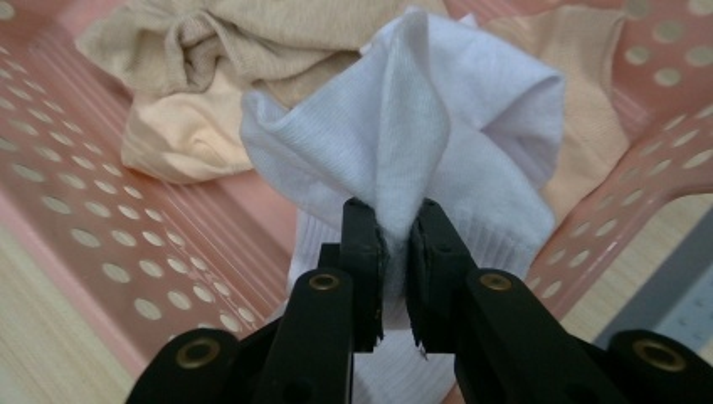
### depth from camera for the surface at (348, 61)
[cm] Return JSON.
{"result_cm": 16.8}

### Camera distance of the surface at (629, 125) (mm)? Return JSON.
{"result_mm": 169}

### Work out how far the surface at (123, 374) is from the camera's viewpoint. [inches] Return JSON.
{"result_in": 6.8}

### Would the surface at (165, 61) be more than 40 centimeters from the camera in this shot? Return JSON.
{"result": false}

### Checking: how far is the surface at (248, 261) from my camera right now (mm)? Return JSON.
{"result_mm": 174}

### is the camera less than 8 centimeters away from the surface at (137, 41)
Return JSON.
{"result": false}

